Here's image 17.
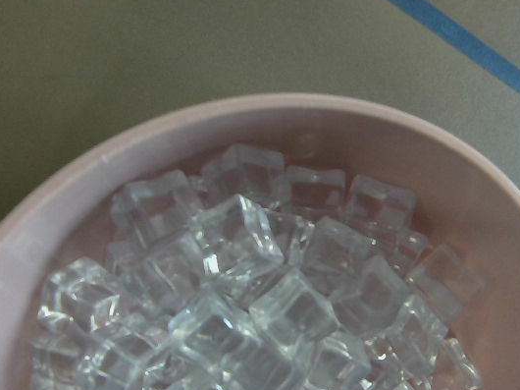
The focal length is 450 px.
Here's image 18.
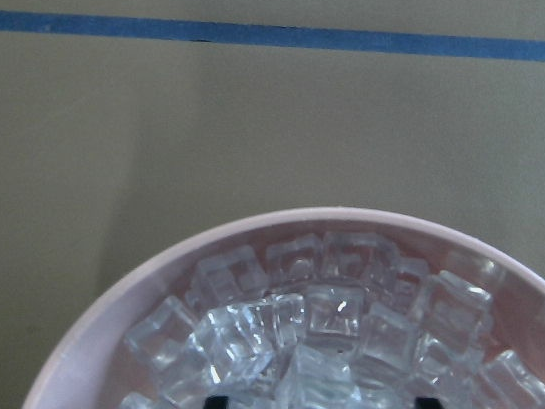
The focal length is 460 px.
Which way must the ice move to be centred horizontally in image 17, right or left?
right
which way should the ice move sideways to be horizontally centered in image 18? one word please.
right
